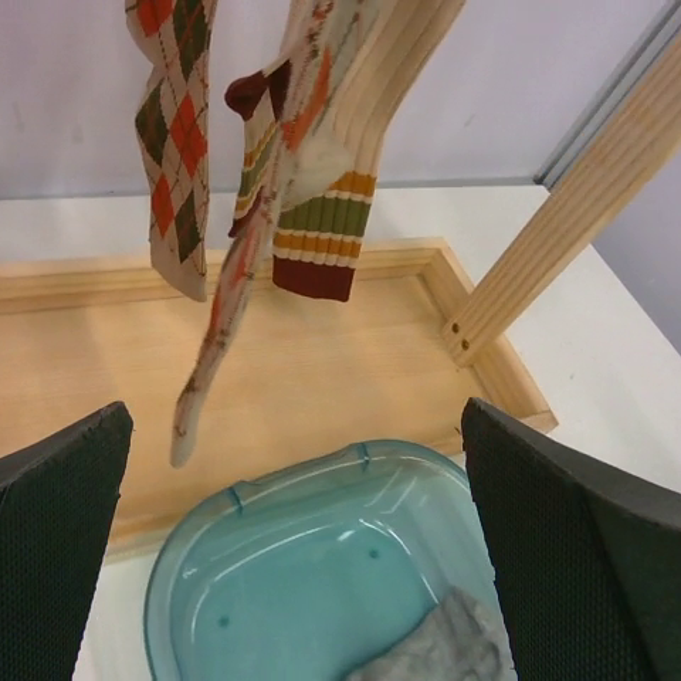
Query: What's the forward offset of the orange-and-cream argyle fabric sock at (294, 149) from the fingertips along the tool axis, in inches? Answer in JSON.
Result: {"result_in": 4.1}
